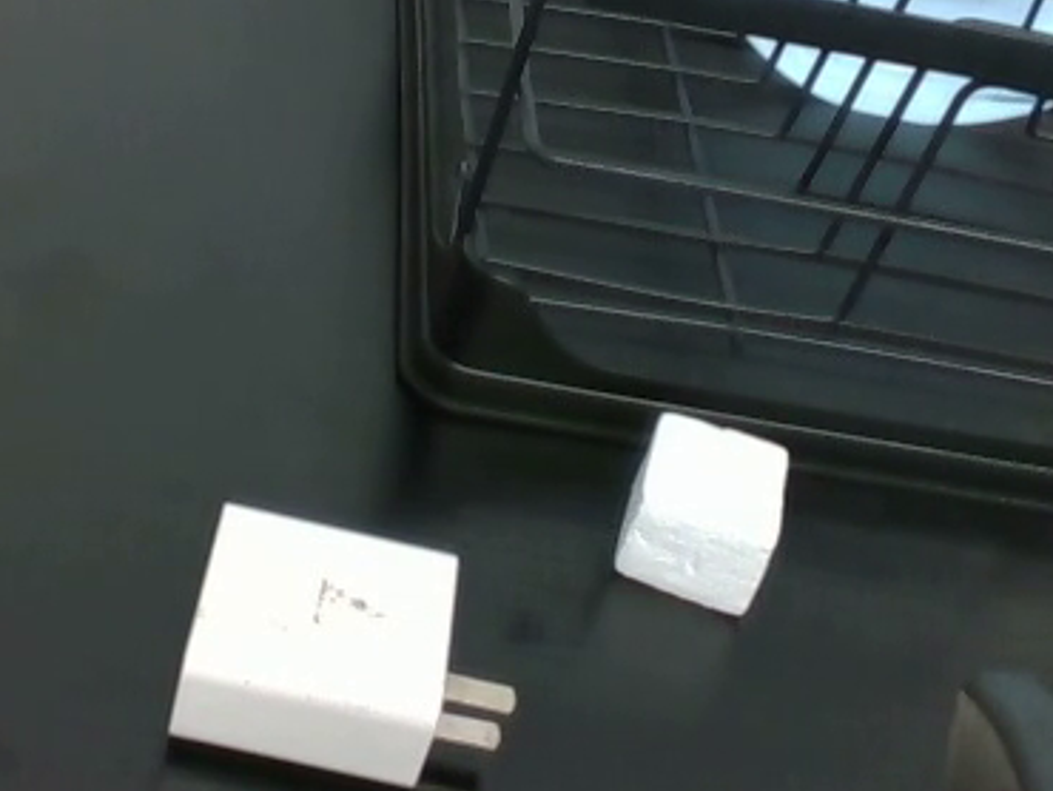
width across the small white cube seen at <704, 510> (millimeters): 39
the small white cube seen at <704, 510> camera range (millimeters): 443
